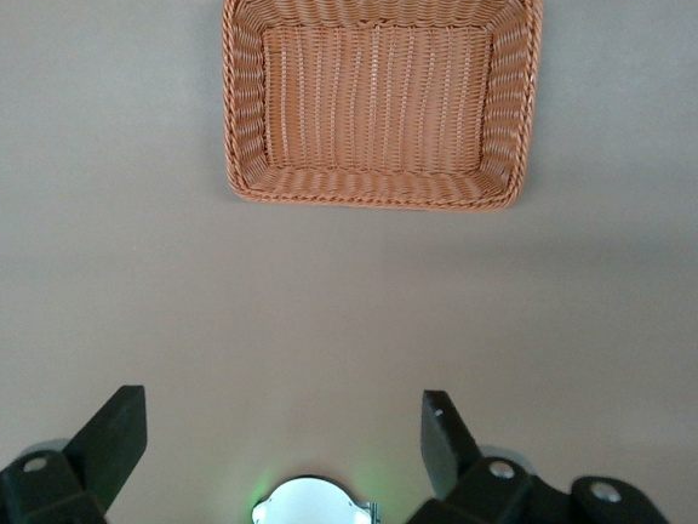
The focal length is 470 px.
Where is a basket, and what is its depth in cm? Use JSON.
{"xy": [376, 92], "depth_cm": 57.9}
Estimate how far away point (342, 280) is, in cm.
64.6
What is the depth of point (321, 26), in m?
0.565
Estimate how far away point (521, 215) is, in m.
0.602
